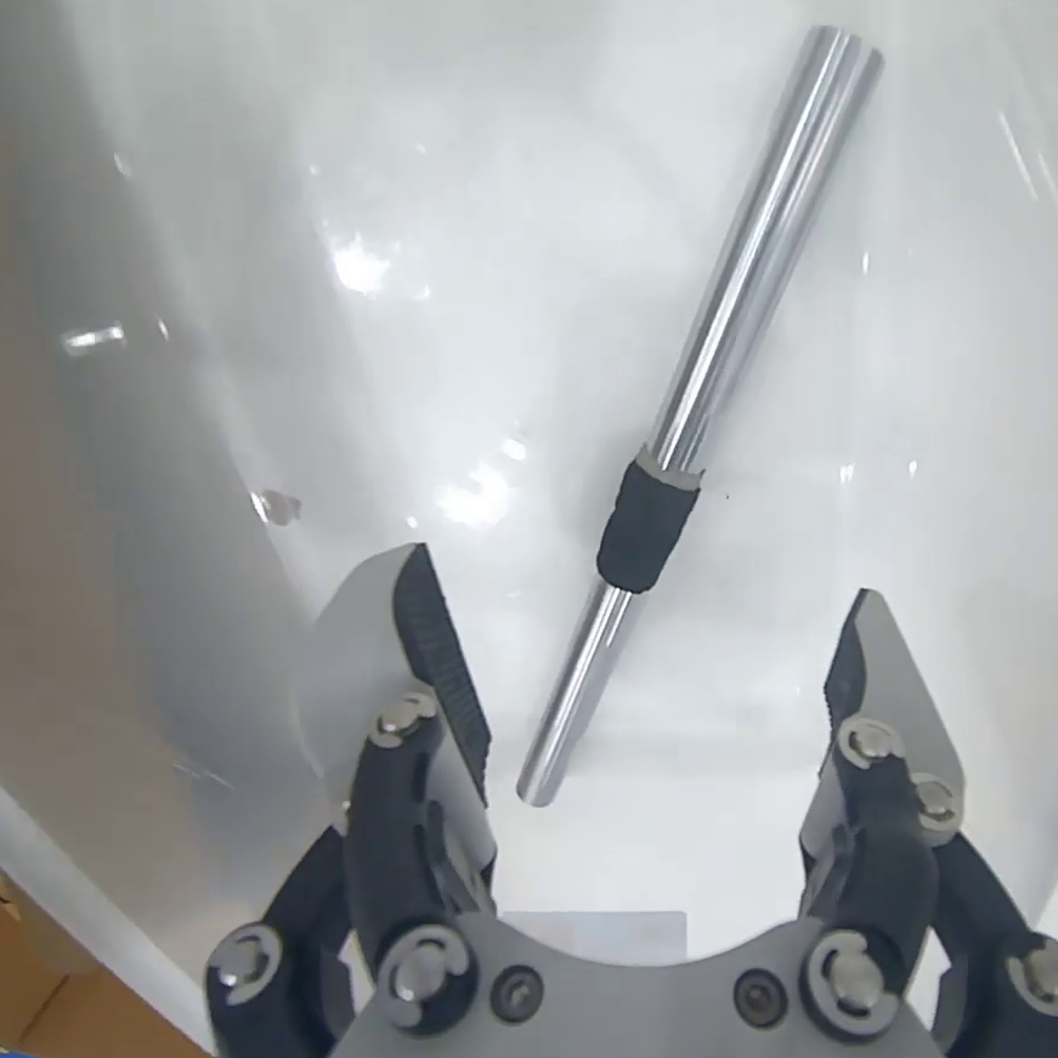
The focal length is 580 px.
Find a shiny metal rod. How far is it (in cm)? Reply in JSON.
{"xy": [741, 265], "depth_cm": 12.9}
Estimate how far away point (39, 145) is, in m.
0.109
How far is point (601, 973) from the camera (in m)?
0.063
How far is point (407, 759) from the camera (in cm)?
8.8
